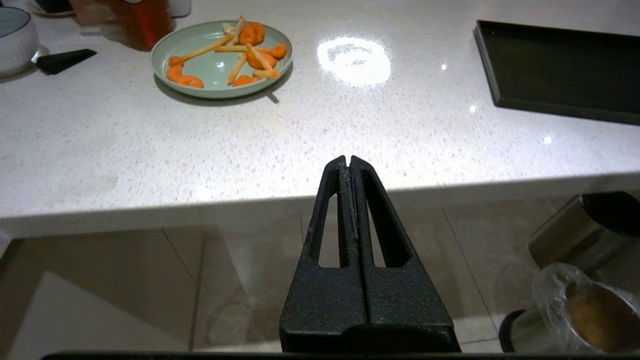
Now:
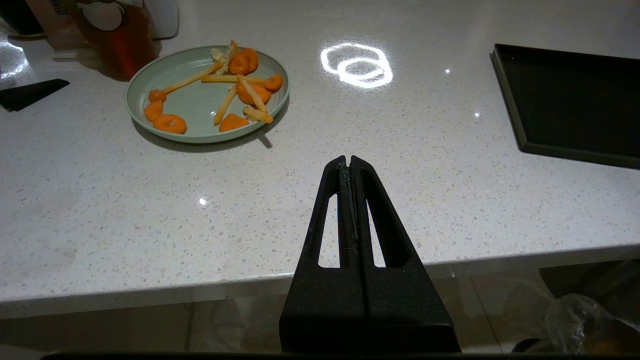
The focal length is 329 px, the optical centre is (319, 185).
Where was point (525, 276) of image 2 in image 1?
[515, 254]
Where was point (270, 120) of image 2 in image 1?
[277, 75]
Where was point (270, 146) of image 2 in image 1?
[277, 101]
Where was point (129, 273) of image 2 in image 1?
[163, 194]
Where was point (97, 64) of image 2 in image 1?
[120, 38]
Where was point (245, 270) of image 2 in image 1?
[260, 192]
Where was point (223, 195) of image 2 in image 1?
[238, 138]
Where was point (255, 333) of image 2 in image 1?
[259, 306]
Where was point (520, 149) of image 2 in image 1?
[495, 104]
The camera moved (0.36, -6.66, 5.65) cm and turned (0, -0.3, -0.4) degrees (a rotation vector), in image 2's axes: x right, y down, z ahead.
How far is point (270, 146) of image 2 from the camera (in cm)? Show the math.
Match in image 1: (277, 101)
Lens distortion: small
With the camera's turn undone = (277, 101) rotated by (0, 0.3, 0.4) degrees = (279, 101)
Parallax in y = 101 - 146 = -45 px
Pixels from centre = 101 - 185 = -84 px
Depth = (focal length * move down - pixels from centre * move ahead) / parallax = (329 * (-6.66) - (-84) * 5.65) / (-45) = (-2191.14 - (-474.6)) / (-45) = -1716.54 / (-45) = 38.1 cm
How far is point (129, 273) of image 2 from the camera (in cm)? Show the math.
Match in image 1: (163, 194)
Lens distortion: small
With the camera's turn undone = (163, 194) rotated by (0, 0.3, 0.4) degrees = (165, 193)
Parallax in y = 193 - 273 = -80 px
Pixels from centre = 193 - 185 = 8 px
Depth = (focal length * move down - pixels from centre * move ahead) / parallax = (329 * (-6.66) - 8 * 5.65) / (-80) = (-2191.14 - 45.2) / (-80) = -2236.34 / (-80) = 28.0 cm
